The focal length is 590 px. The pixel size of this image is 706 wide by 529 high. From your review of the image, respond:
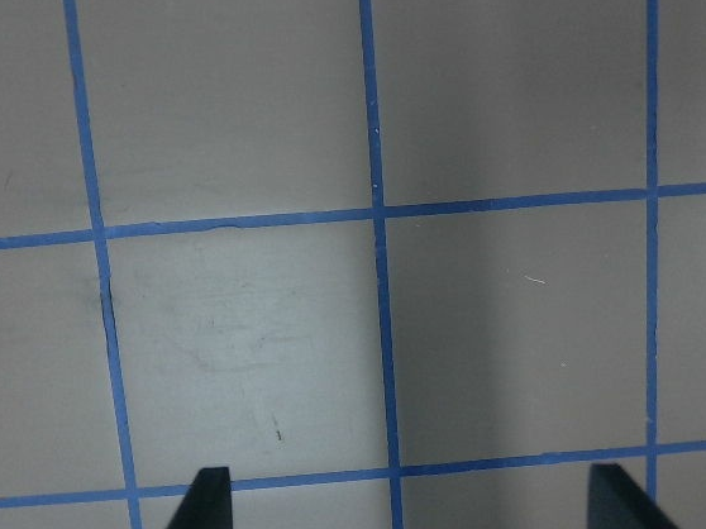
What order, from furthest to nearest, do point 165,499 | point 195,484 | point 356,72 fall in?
point 165,499
point 356,72
point 195,484

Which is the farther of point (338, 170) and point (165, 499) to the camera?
point (165, 499)

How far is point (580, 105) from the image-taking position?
1.649 feet

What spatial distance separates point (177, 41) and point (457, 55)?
233mm

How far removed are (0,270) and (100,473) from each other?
201 mm

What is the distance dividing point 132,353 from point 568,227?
401 mm

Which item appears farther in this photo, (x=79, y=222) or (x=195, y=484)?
(x=79, y=222)

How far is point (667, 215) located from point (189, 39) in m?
0.438

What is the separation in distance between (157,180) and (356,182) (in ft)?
0.555

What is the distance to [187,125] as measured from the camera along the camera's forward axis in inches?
19.56

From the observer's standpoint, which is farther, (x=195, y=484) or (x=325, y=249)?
(x=325, y=249)

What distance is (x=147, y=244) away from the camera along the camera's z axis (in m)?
0.509

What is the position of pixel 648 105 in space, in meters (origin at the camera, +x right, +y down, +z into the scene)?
(0.255, -0.137, 0.504)

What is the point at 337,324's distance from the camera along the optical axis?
0.522 metres

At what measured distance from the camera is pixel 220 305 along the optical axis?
0.517 metres

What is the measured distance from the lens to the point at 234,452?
0.534 m

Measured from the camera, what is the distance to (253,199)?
0.506 meters

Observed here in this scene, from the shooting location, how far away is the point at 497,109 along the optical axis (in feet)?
1.645

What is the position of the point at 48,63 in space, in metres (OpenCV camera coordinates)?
(-0.251, -0.166, 0.488)

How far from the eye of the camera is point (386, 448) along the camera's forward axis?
21.15 inches

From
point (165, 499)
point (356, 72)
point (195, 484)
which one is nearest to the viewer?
point (195, 484)

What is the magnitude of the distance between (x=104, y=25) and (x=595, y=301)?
1.580ft

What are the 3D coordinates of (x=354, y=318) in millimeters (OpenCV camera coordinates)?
(2, 48, 521)
